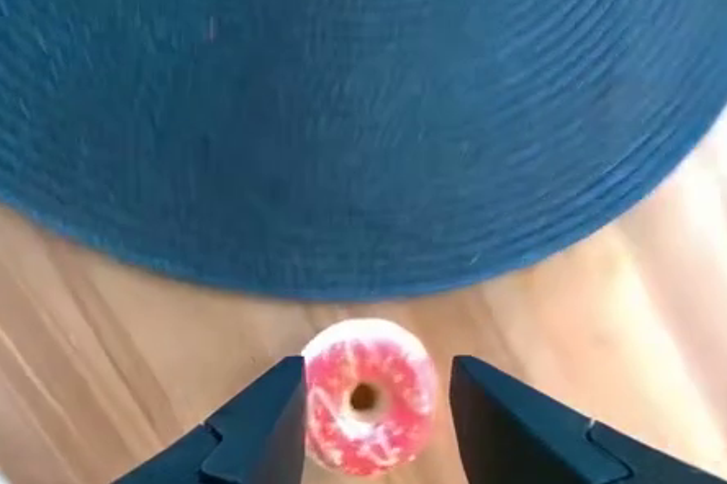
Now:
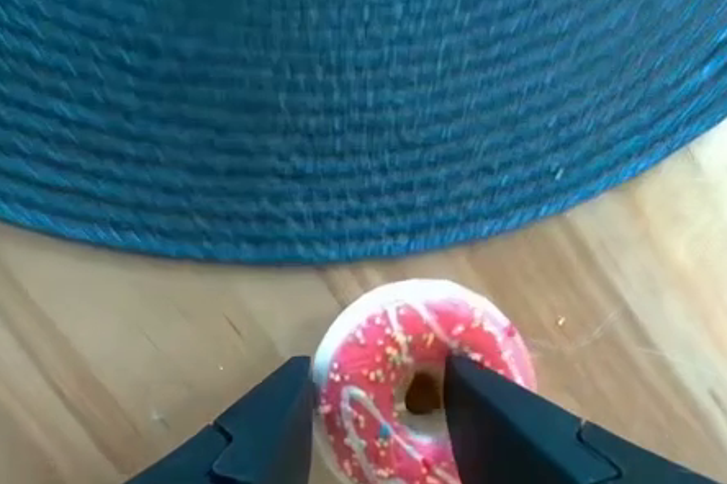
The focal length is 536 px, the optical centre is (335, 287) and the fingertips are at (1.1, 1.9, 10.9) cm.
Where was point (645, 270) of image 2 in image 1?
[528, 329]
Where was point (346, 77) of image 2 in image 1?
[337, 176]
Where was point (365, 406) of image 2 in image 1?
[323, 402]
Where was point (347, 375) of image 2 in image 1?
[316, 378]
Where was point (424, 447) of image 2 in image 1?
[359, 430]
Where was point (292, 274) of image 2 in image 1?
[285, 304]
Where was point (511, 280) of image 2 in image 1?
[435, 325]
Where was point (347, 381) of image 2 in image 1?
[313, 385]
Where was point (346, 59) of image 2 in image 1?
[339, 163]
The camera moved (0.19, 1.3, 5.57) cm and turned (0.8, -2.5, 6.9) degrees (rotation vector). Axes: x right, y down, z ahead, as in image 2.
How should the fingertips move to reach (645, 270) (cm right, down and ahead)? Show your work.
Match in image 1: (528, 329)
Lens distortion: small
Without the rotation = (528, 329) rotated by (-0.8, 2.5, -6.9) degrees = (559, 312)
Parallax in x = 559 - 645 = -86 px
Pixels from centre = 559 - 335 = 224 px
Depth = (focal length * move right - pixels from centre * move ahead) / parallax = (536 * 0.19 - 224 * 5.57) / (-86) = (101.84 - 1247.68) / (-86) = -1145.84 / (-86) = 13.3 cm
Right of the camera = (x - centre x) * depth / focal length = (645 - 335) * 13.3 / 536 = 7.7 cm
Down from the camera = (y - centre y) * depth / focal length = (270 - 287) * 13.3 / 536 = -0.4 cm
Offset = (right, down, depth) - fingertips = (7.7, -0.4, 13.3) - (1.1, 1.9, 10.9) = (6.6, -2.3, 2.4) cm
Between the fingers? no
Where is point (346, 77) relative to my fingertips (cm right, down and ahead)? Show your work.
Match in image 1: (337, 176)
Lens distortion: small
Without the rotation = (337, 176) rotated by (-0.8, 2.5, -6.9) degrees = (347, 183)
Parallax in y = 183 - 77 = 106 px
Pixels from centre = 183 - 287 = -104 px
Depth = (focal length * move down - pixels from centre * move ahead) / parallax = (536 * 1.3 - (-104) * 5.57) / 106 = (696.8 - (-579.28)) / 106 = 1276.08 / 106 = 12.0 cm
Right of the camera = (x - centre x) * depth / focal length = (346 - 335) * 12.0 / 536 = 0.2 cm
Down from the camera = (y - centre y) * depth / focal length = (77 - 287) * 12.0 / 536 = -4.7 cm
Offset = (right, down, depth) - fingertips = (0.2, -4.7, 12.0) - (1.1, 1.9, 10.9) = (-0.9, -6.6, 1.1) cm
Between the fingers? no
